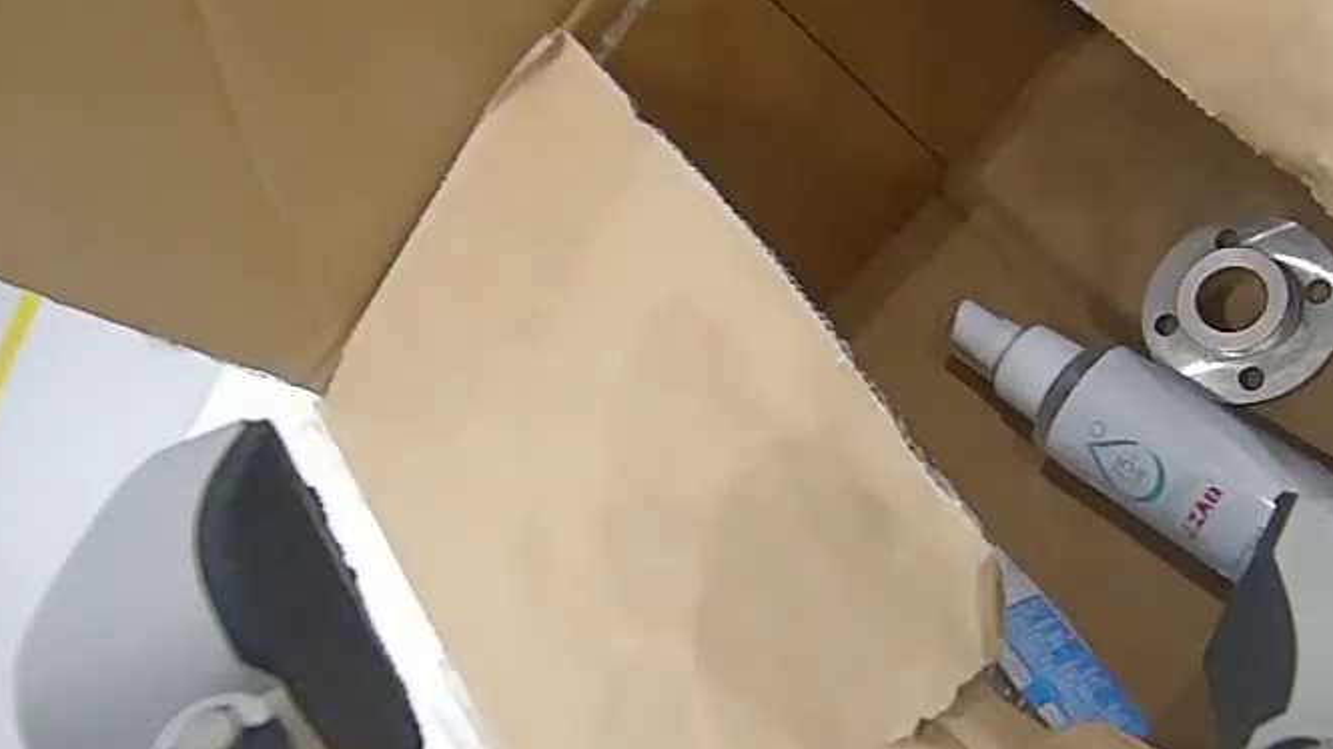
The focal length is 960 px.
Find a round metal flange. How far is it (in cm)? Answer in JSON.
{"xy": [1249, 315], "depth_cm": 28.4}
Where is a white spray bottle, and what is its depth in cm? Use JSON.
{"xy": [1137, 435], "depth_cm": 25.6}
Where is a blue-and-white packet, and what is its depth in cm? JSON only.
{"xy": [1069, 657], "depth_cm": 30.2}
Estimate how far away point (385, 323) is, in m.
0.243
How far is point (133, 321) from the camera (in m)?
0.223
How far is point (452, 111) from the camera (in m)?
0.229
